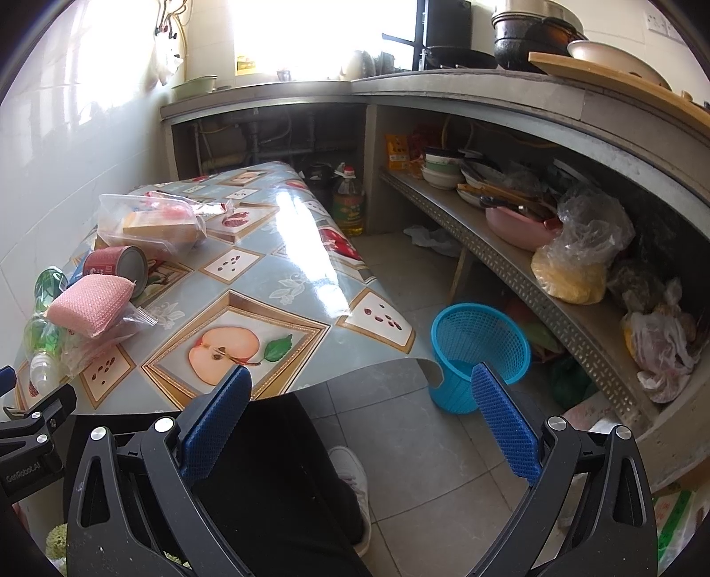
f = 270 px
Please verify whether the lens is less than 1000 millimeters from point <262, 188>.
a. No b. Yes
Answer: b. Yes
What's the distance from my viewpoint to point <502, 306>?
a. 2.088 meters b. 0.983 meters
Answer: b. 0.983 meters
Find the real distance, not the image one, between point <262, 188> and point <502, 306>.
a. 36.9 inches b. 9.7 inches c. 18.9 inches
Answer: a. 36.9 inches
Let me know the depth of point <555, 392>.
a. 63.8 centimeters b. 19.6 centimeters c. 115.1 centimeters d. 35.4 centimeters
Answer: a. 63.8 centimeters
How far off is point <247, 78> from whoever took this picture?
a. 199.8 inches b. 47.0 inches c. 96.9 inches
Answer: b. 47.0 inches
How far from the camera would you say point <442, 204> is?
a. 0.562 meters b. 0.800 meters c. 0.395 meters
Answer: b. 0.800 meters
